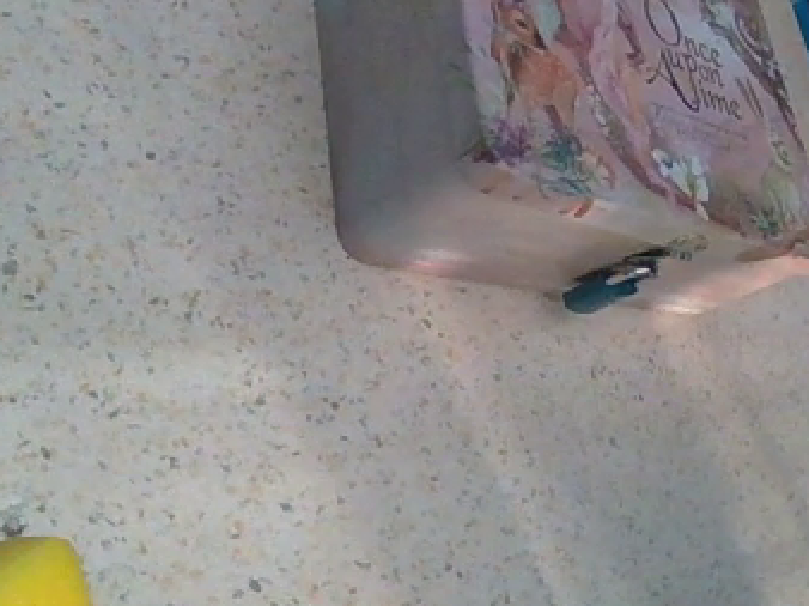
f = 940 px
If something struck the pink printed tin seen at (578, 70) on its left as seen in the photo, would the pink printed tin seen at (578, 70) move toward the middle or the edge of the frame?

the edge

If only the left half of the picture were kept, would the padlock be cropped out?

yes

